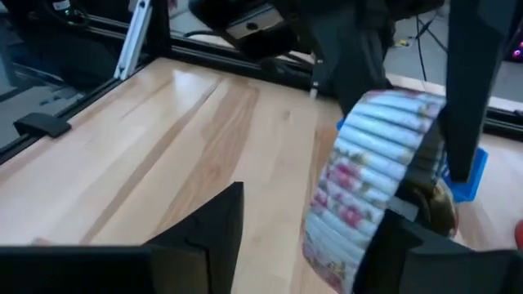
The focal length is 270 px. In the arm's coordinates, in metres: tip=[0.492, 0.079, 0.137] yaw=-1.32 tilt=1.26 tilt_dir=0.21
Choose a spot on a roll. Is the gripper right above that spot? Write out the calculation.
Roll: at (368, 180)
Going straight down, the gripper lands: below the image
Error right in the image ≈ 0.014 m
Error up in the image ≈ -0.023 m (measured parallel to the ground, though from here the point appears above the landing spot)
Image right, in the arm's axes = (cos(yaw), sin(yaw)) = (cos(-1.32), sin(-1.32)) = (0.248, -0.969)
Image up, in the arm's axes = (-sin(yaw), cos(yaw)) = (0.969, 0.248)
Move = error right * image right + error up * image up = 0.014 * (0.248, -0.969) + (-0.023) * (0.969, 0.248) = (-0.019, -0.019) m
New position = tip + move = (0.492, 0.079) + (-0.019, -0.019) = (0.473, 0.060) m
Distance to move = sqrt((-0.019)^2 + (-0.019)^2) = 0.027 m
Lined up (within 0.02 m)? 0.027 >= 0.02, so no
